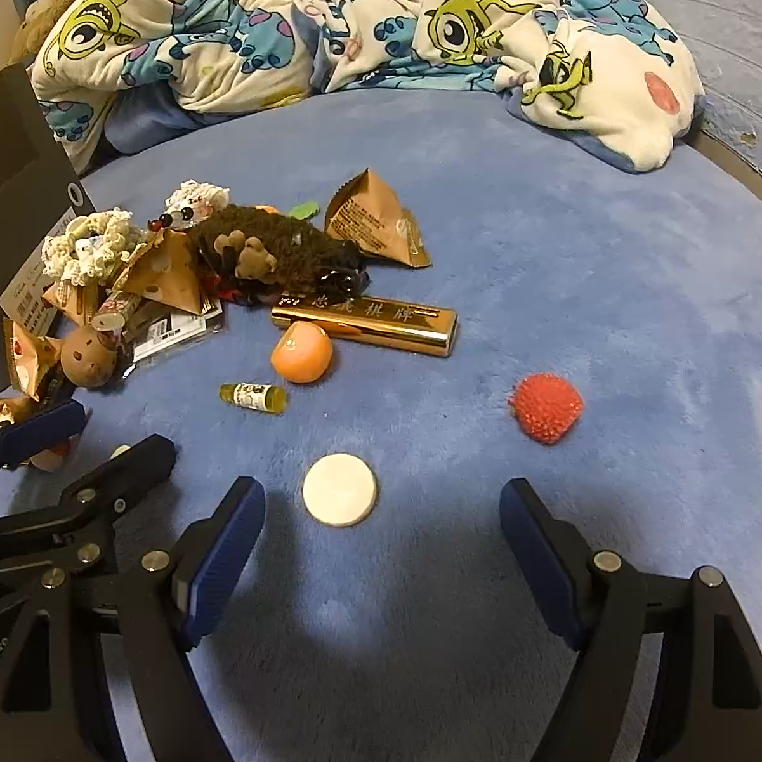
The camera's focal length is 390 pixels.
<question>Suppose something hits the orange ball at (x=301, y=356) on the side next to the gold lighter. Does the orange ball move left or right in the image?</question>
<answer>left</answer>
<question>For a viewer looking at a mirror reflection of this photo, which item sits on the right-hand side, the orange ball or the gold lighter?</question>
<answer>the orange ball</answer>
